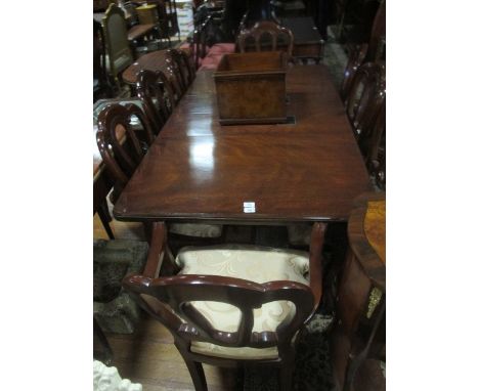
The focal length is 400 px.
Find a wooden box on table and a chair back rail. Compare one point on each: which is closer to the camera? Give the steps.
Wooden box on table: pixel (251, 88), depth ~ 198.0 cm
Chair back rail: pixel (224, 295), depth ~ 108.5 cm
Comparison: 108.5 < 198.0
Answer: chair back rail
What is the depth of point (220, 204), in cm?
159.4
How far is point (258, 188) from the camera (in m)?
1.655
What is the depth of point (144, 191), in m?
1.695
